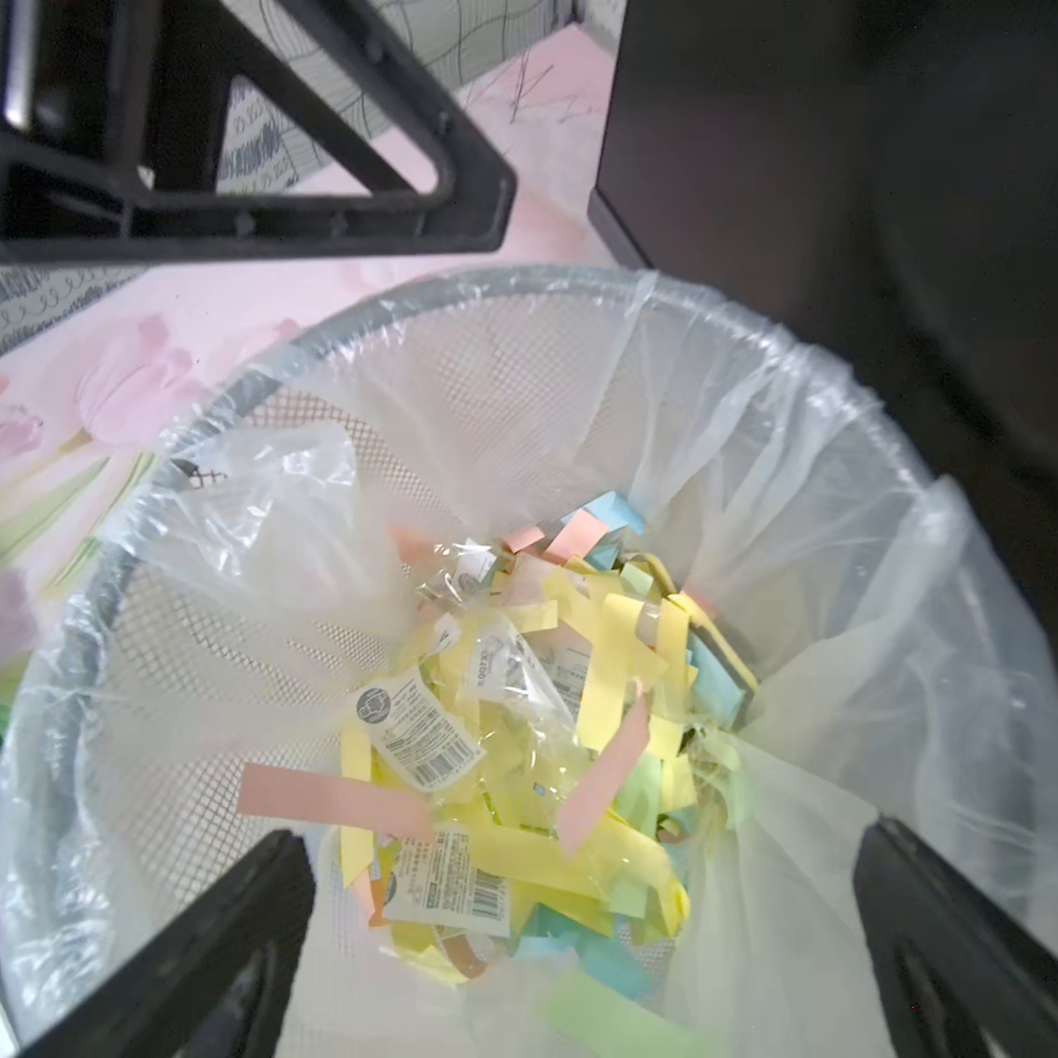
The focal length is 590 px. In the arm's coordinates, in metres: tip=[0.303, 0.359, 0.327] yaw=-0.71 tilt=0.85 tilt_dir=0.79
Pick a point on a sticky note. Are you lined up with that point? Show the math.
Sticky note: pixel (594, 1016)
Spot straight below the gripper: (554, 814)
Gap right in the image ~ 0.014 m
Gap up in the image ~ -0.053 m
Image right, in the arm's axes = (cos(yaw), sin(yaw)) = (cos(-0.71), sin(-0.71)) = (0.758, -0.652)
Image up, in the arm's axes = (-sin(yaw), cos(yaw)) = (0.652, 0.758)
Move = gap right * image right + gap up * image up = 0.014 * (0.758, -0.652) + (-0.053) * (0.652, 0.758) = (-0.024, -0.049) m
Goal = tip + move = (0.303, 0.359) + (-0.024, -0.049) = (0.279, 0.310) m
Length of the move = sqrt((-0.024)**2 + (-0.049)**2) = 0.055 m
Lined up (within 0.02 m)? 0.055 >= 0.02, so no
